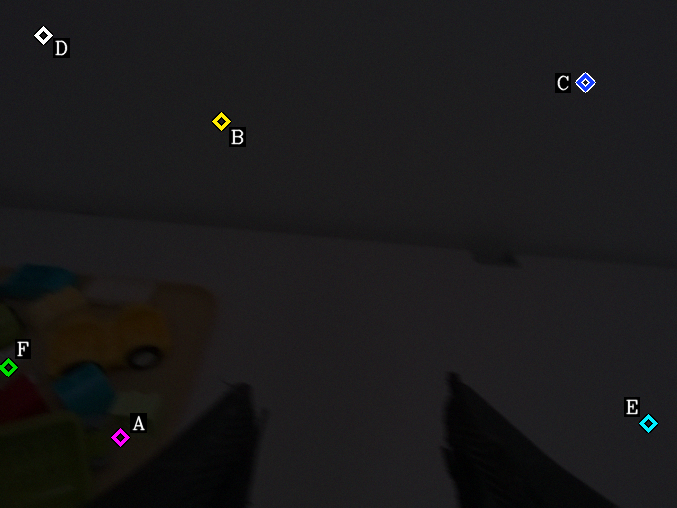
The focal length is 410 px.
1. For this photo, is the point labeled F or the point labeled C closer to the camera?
the point labeled F
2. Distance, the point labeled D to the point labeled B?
0.199 metres
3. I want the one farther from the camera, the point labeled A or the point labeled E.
the point labeled E
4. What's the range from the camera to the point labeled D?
0.445 metres
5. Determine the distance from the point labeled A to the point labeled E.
0.472 metres
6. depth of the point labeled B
0.505 metres
